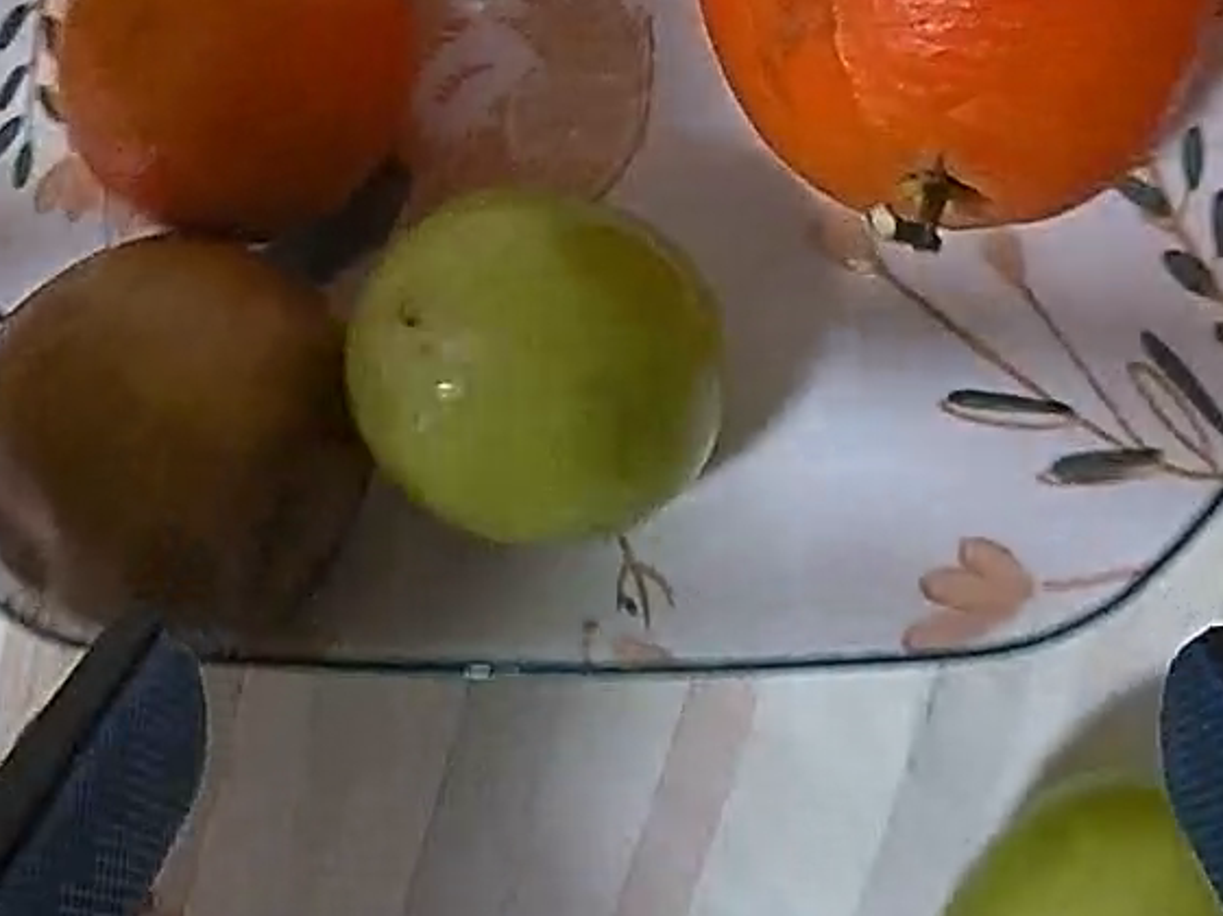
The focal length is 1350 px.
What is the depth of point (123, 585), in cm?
18.2
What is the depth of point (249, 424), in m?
0.187
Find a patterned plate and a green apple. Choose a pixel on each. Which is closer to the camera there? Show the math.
Patterned plate: at (971, 441), depth ≈ 21.7 cm
Green apple: at (535, 352), depth ≈ 17.6 cm
Depths: 17.6 < 21.7
Answer: green apple
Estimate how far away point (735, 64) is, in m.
0.184
